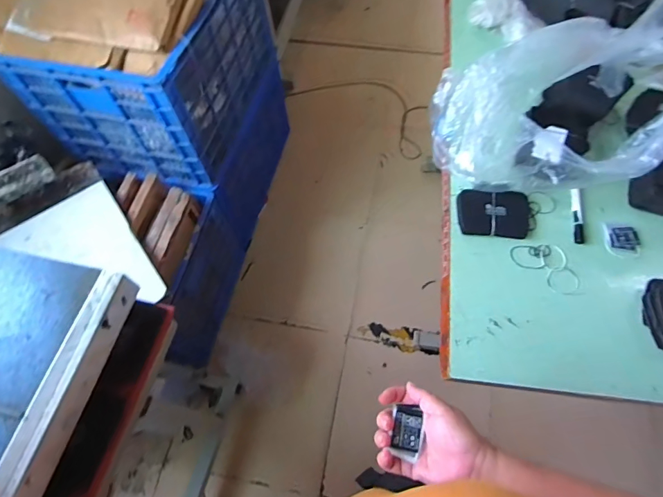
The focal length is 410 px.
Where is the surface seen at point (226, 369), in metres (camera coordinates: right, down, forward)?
(-0.349, 0.401, 1.370)

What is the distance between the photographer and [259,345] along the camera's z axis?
4.763 feet

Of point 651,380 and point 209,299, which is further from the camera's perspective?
point 209,299

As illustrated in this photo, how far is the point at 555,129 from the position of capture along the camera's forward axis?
0.815m

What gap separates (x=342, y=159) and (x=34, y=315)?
1493 mm

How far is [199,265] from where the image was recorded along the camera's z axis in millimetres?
1293

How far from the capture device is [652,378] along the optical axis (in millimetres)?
657

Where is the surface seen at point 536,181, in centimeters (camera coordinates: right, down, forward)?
(37.8, -12.4, 74.3)

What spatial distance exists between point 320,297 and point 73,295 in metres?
1.075

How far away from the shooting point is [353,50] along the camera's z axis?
2.235 metres

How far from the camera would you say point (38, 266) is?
1.919 ft

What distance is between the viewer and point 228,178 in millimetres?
1406

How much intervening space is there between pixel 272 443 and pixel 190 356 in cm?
39.1

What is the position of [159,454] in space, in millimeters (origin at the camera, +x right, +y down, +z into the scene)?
(-579, 696, 1399)

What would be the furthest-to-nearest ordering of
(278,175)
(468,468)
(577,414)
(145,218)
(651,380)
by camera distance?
(278,175) > (577,414) > (145,218) > (651,380) > (468,468)

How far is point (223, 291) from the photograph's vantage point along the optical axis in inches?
58.07

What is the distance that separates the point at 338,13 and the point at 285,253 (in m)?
1.589

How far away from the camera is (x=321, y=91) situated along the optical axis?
6.930 ft

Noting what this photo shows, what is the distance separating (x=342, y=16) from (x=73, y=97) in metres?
1.765

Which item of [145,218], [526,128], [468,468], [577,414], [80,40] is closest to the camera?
[468,468]

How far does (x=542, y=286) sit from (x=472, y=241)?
0.482 feet

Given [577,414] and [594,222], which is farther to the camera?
[577,414]
